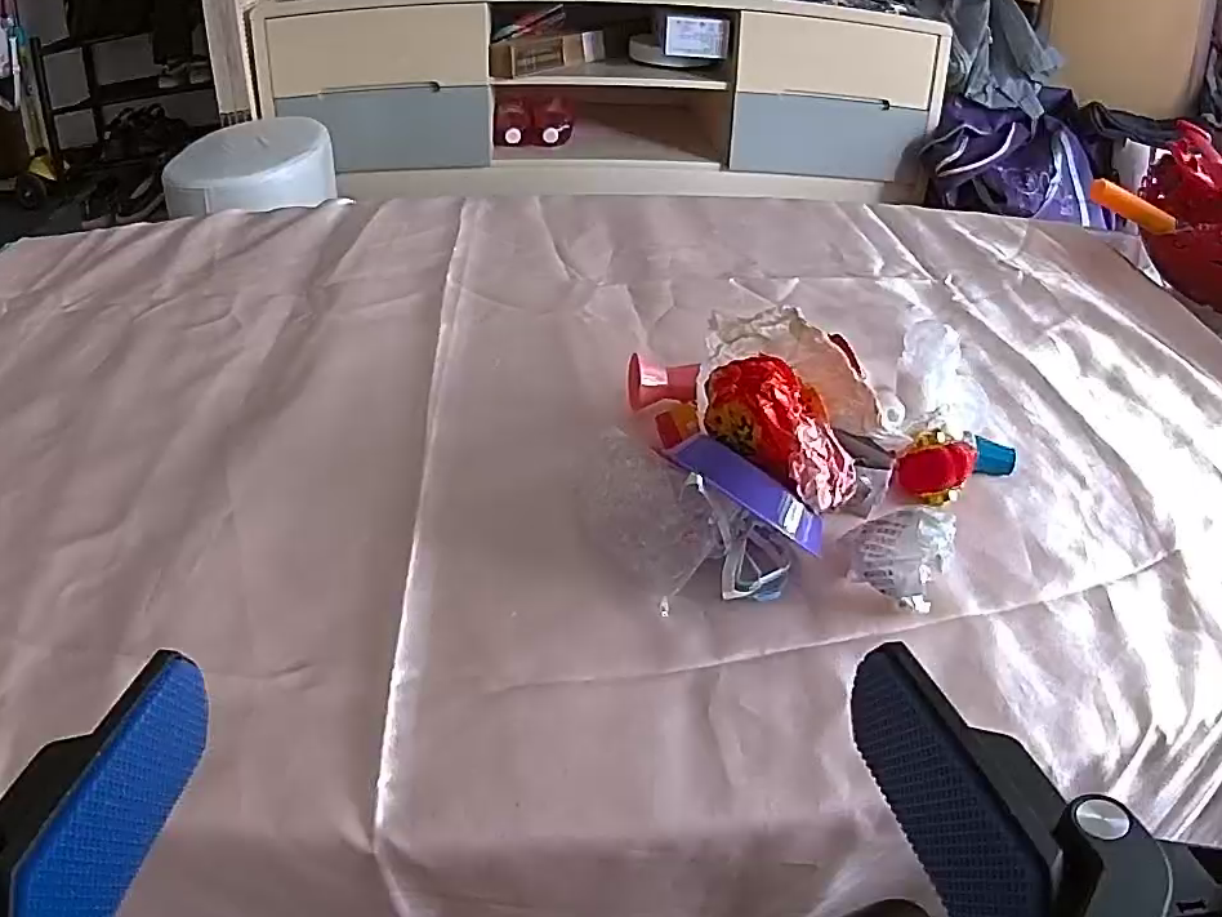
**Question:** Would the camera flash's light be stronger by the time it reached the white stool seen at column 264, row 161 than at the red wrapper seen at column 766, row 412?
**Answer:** no

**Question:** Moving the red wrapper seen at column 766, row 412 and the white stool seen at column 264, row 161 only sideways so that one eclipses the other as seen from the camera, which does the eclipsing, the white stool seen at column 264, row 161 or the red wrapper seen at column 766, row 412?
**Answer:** the red wrapper

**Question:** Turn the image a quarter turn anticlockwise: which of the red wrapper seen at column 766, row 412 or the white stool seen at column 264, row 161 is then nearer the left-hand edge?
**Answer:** the white stool

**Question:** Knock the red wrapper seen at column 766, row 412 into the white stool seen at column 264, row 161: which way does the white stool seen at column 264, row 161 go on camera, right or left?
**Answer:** left

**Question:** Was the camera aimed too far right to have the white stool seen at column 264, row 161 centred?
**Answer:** yes

